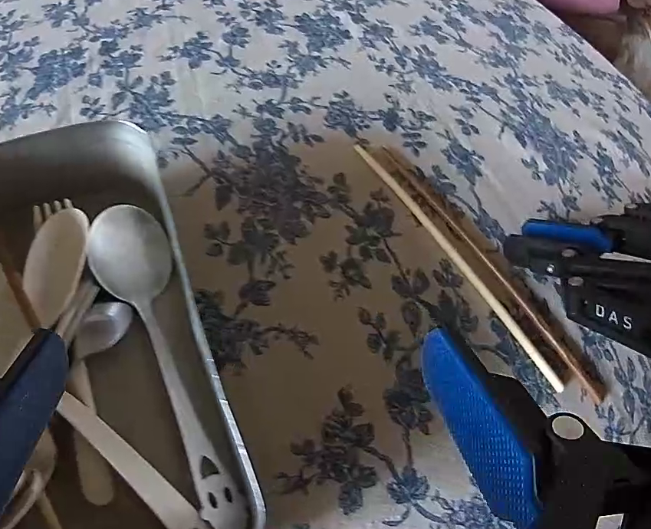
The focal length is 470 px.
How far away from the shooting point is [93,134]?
20.4 cm

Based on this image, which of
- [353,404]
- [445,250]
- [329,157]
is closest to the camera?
[353,404]

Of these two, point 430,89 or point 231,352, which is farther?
point 430,89

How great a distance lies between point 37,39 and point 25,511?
1.234ft

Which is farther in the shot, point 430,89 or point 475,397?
point 430,89

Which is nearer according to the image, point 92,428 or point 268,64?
point 92,428

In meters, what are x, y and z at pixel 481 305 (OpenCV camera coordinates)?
(0.084, 0.024, 0.246)

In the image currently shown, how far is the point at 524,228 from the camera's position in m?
0.26

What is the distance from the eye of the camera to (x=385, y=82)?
0.34 m

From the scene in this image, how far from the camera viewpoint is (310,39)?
1.197 ft

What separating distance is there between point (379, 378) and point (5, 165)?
21.2cm

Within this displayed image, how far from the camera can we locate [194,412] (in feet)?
0.61

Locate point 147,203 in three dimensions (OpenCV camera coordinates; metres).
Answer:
(-0.095, -0.032, 0.239)

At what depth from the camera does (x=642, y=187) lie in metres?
0.33

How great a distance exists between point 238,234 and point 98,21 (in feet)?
0.90

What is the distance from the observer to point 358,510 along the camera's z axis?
0.18 metres

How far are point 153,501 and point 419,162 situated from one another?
24.6 cm

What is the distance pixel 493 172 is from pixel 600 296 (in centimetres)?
14.4

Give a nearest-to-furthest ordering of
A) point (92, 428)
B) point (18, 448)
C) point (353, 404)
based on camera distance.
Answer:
point (18, 448) < point (92, 428) < point (353, 404)

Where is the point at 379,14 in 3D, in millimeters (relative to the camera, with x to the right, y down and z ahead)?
(59, -237, 409)

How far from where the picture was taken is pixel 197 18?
0.36 metres

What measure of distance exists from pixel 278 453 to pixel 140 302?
93 millimetres

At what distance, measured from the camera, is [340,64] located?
1.142 ft
